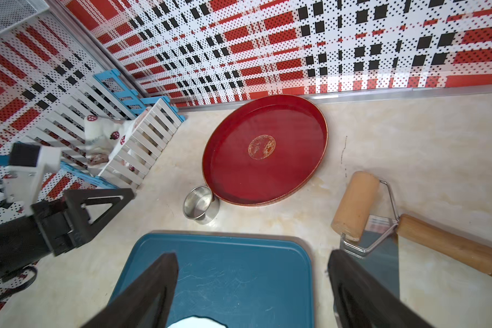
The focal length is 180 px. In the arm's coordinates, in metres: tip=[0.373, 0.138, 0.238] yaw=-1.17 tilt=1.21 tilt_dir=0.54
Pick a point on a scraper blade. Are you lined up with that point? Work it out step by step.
Scraper blade: at (384, 255)
Where the gripper would land if it went straight down: (308, 309)
Offset right in the picture ≈ 0.115 m
Offset up in the picture ≈ 0.054 m
Picture right, in the arm's axes = (cos(yaw), sin(yaw)) = (cos(-1.17), sin(-1.17)) = (0.390, -0.921)
Picture up, in the arm's axes = (-sin(yaw), cos(yaw)) = (0.921, 0.390)
Move = offset right × picture right + offset up × picture up = 0.115 × (0.390, -0.921) + 0.054 × (0.921, 0.390) = (0.095, -0.085) m
Goal = tip + move = (0.373, 0.138) + (0.095, -0.085) = (0.468, 0.053) m
Length of the move = √(0.095² + (-0.085)²) = 0.127 m
Lined up (within 0.02 m)? 0.127 ≥ 0.02, so no
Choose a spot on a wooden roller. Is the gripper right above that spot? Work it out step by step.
Wooden roller: at (356, 205)
Where the gripper would land if it went straight down: (308, 309)
Offset right in the picture ≈ 0.097 m
Offset up in the picture ≈ 0.110 m
Picture right, in the arm's axes = (cos(yaw), sin(yaw)) = (cos(-1.17), sin(-1.17)) = (0.390, -0.921)
Picture up, in the arm's axes = (-sin(yaw), cos(yaw)) = (0.921, 0.390)
Move = offset right × picture right + offset up × picture up = 0.097 × (0.390, -0.921) + 0.110 × (0.921, 0.390) = (0.139, -0.046) m
Goal = tip + move = (0.373, 0.138) + (0.139, -0.046) = (0.512, 0.092) m
Length of the move = √(0.139² + (-0.046)²) = 0.146 m
Lined up (within 0.02 m)? 0.146 ≥ 0.02, so no
